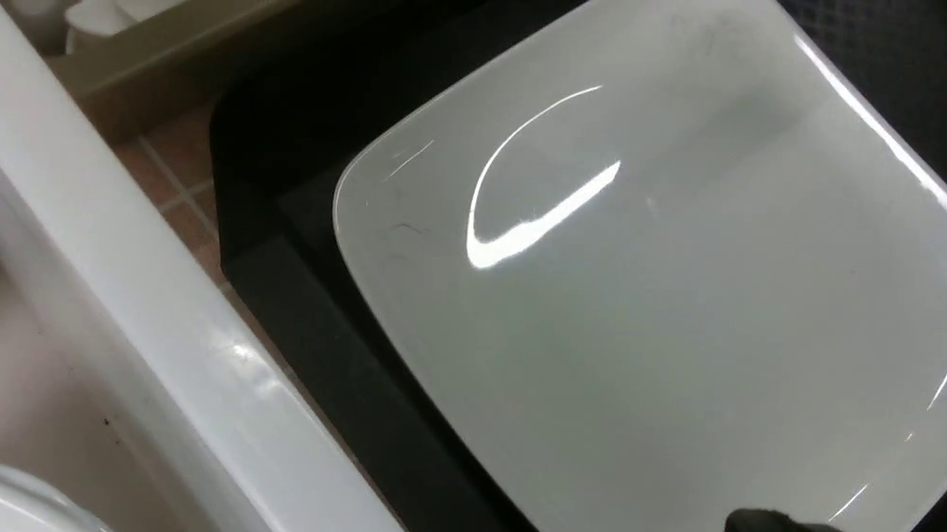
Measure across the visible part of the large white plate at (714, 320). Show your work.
Physical size ≈ 24.4 cm
Opposite edges: (474, 74), (907, 530)
Size in the image = √((907 − 474)² + (530 − 74)²) = 629 px
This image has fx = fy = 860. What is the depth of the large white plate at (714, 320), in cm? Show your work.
Distance = focal length × physical size ÷ size in the image = 860 × 24.4 ÷ 629 = 33.4 cm
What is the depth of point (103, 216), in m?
0.17
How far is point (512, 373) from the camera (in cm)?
32.0
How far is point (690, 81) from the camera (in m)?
0.38
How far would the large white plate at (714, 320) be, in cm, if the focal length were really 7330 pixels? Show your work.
Distance = focal length × physical size ÷ size in the image = 7330 × 24.4 ÷ 629 = 284.3 cm
